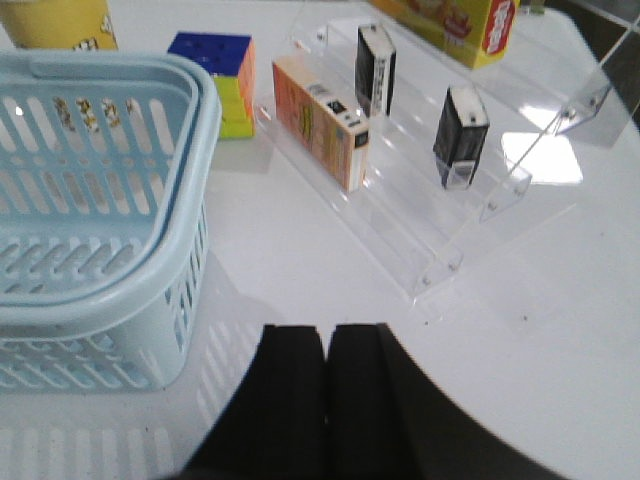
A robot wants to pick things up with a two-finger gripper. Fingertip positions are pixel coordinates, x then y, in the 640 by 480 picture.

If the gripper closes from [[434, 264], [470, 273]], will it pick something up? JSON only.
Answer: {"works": true}

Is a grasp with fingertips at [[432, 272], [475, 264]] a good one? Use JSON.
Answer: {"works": true}

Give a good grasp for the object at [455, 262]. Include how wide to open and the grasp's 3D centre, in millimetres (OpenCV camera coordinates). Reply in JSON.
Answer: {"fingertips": [[434, 260], [471, 268]], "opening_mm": 35, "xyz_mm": [129, 34, 469]}

